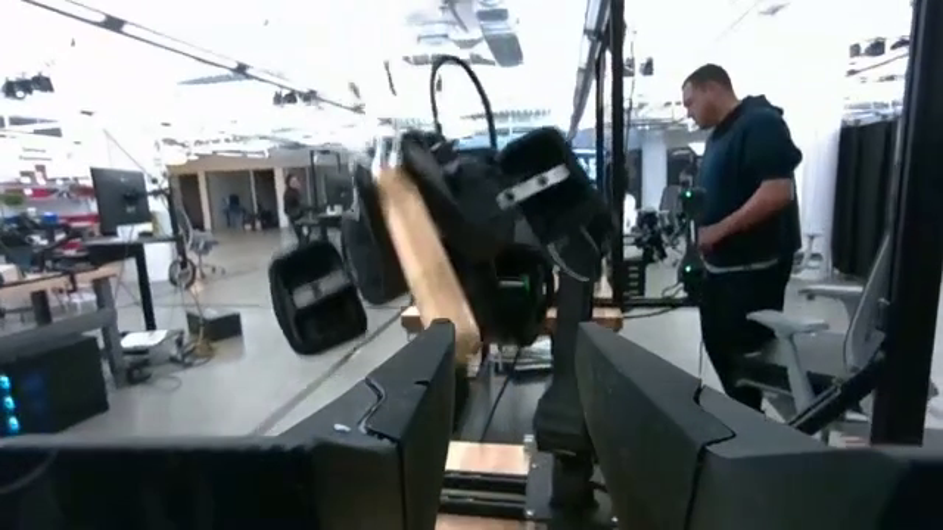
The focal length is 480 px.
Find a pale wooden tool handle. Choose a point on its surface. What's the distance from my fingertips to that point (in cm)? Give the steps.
Where the fingertips would meet: at (518, 352), depth ~ 11.0 cm
Pale wooden tool handle: at (423, 262), depth ~ 17.5 cm
Ahead = object depth - fingertip depth = 17.5 - 11.0 = 6.5 cm
Right of the fingertips ~ -2.9 cm
Down from the fingertips ~ -2.1 cm
Distance = sqrt(ahead**2 + right**2 + down**2) = sqrt(6.5**2 + (-2.9)**2 + (-2.1)**2) = 7.4 cm
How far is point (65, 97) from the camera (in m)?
3.933
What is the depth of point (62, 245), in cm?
343.5
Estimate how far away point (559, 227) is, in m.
0.271
